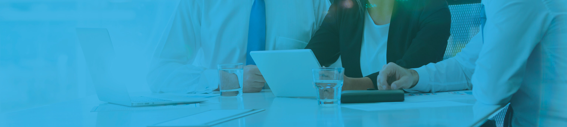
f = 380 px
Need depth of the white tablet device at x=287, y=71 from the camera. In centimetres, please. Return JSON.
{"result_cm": 121.2}
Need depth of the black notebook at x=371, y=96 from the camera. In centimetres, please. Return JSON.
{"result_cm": 107.7}
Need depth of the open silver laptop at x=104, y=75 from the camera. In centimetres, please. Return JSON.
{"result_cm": 101.0}
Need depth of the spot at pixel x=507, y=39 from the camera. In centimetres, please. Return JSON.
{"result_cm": 91.0}
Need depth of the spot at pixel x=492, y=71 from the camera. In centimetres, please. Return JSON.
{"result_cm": 95.4}
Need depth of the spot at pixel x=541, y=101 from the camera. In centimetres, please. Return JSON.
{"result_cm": 96.2}
